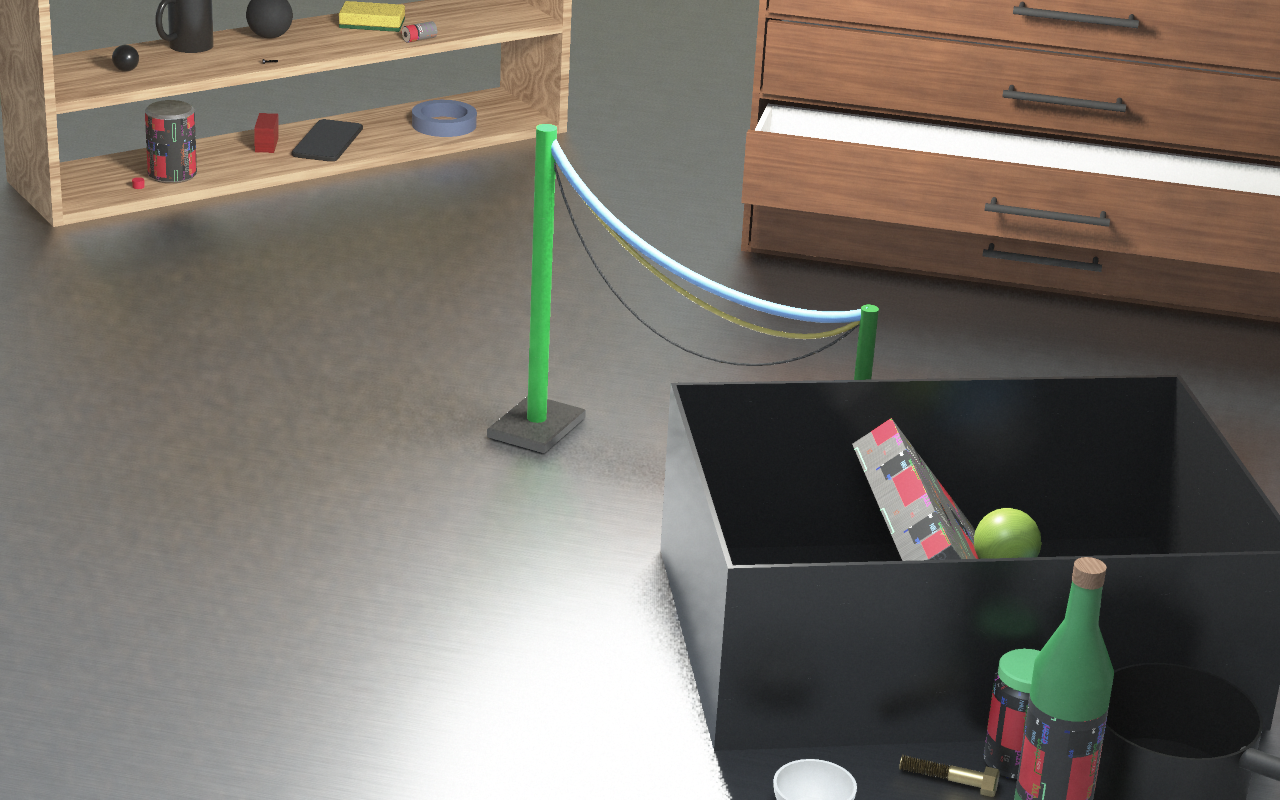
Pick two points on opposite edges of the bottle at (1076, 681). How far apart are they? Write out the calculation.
Real size ≈ 7.5 cm
Endpoints: (1032, 675), (1111, 687)
Size in pixels = sqrt((1111 - 1032)^2 + (687 - 675)^2) = 80 px
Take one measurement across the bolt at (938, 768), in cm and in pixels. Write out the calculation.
Real size ≈ 10.0 cm
Endpoints: (901, 759), (997, 783)
Size in pixels = sqrt((997 - 901)^2 + (783 - 759)^2) = 99 px
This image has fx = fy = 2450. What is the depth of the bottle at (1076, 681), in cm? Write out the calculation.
Distance from the camera = focal length * real size / size in pixels = 2450 * 7.5 / 80 = 229.7 cm
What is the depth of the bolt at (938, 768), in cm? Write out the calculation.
Distance from the camera = focal length * real size / size in pixels = 2450 * 10.0 / 99 = 247.5 cm
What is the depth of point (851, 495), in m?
2.86
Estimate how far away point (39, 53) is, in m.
3.48
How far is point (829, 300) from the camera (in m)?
3.50
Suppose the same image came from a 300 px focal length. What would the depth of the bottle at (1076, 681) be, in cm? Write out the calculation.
Distance from the camera = focal length * real size / size in pixels = 300 * 7.5 / 80 = 28.1 cm
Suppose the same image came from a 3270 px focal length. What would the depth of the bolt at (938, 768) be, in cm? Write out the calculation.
Distance from the camera = focal length * real size / size in pixels = 3270 * 10.0 / 99 = 330.3 cm
